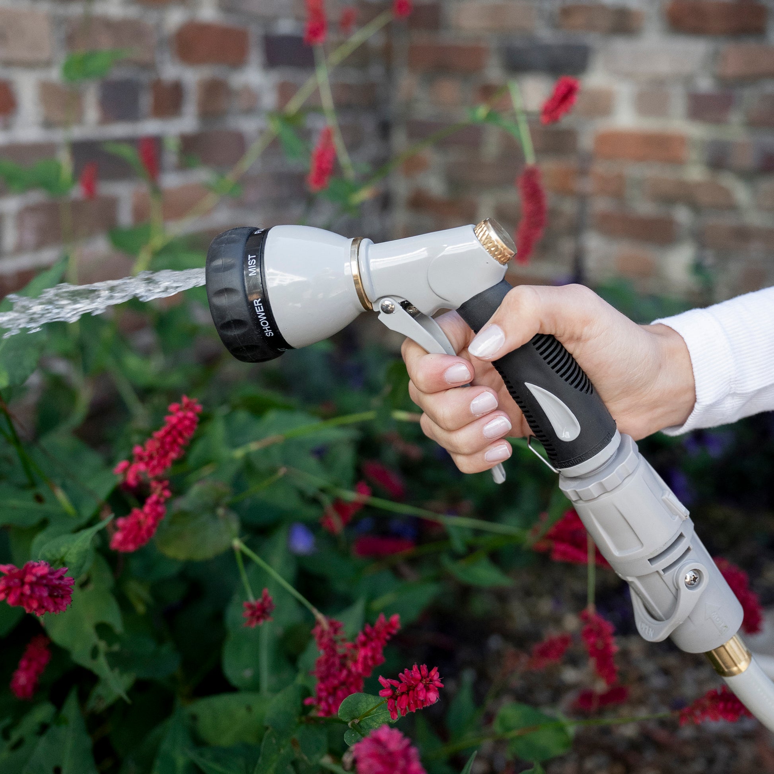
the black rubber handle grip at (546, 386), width approx. 0.033 m
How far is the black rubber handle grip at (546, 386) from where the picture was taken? approx. 0.506 m
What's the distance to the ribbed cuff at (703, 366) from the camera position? approx. 0.577 m
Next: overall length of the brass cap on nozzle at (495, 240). approx. 0.021 m
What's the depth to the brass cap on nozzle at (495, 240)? approx. 0.489 m
